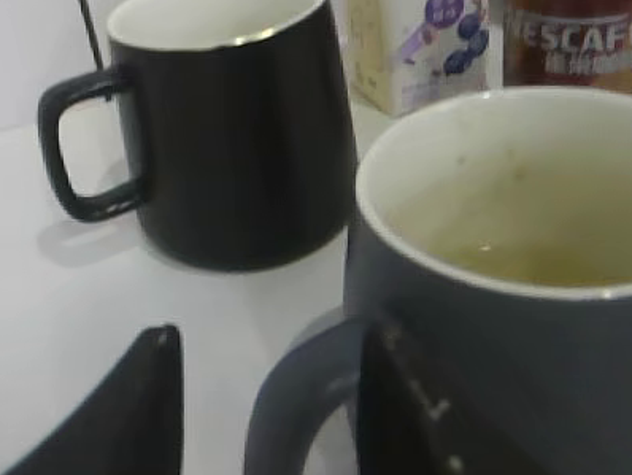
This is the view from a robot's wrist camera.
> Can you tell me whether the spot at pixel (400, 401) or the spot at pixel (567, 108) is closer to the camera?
the spot at pixel (400, 401)
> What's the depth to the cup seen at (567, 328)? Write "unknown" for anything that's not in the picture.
13.6 centimetres
